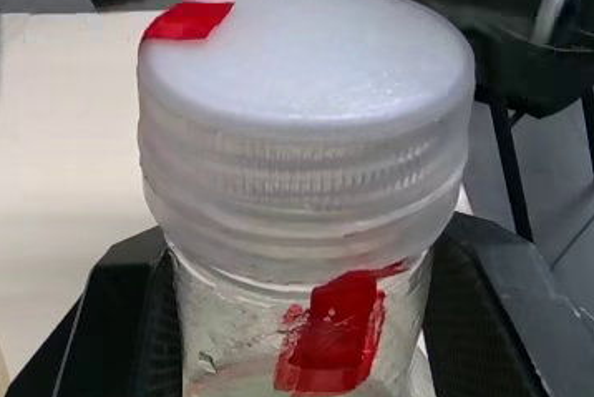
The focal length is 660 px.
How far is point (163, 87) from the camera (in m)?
0.065
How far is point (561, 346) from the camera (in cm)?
6.1
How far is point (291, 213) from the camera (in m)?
0.062
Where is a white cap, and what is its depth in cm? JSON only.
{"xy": [304, 130], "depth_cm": 5.8}
